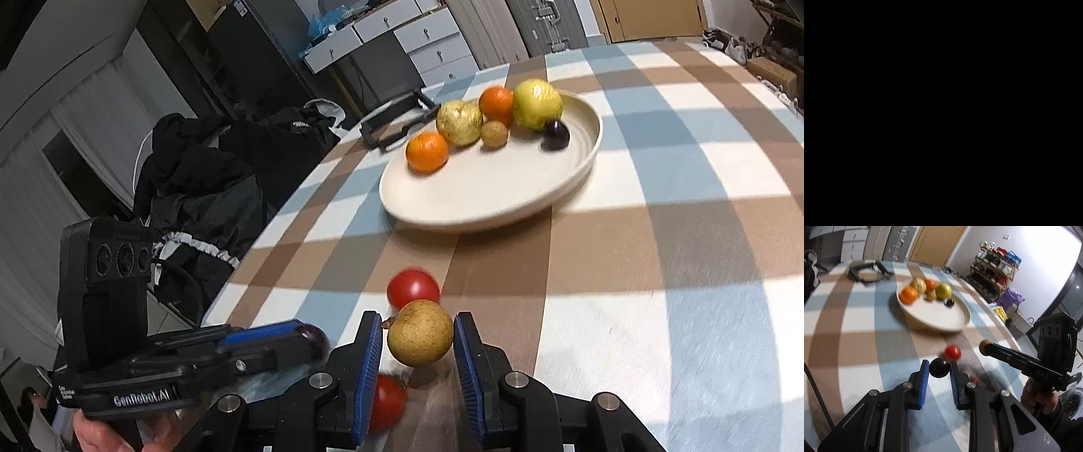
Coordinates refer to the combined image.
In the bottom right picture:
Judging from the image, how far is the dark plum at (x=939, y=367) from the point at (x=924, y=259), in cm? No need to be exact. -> 257 centimeters
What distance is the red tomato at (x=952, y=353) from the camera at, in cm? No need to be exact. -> 19 centimeters
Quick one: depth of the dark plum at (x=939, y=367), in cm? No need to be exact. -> 12 centimeters
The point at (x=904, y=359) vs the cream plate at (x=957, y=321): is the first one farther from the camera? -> no
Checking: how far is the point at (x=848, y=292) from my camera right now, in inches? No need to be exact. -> 7 inches
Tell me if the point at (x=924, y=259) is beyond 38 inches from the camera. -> yes
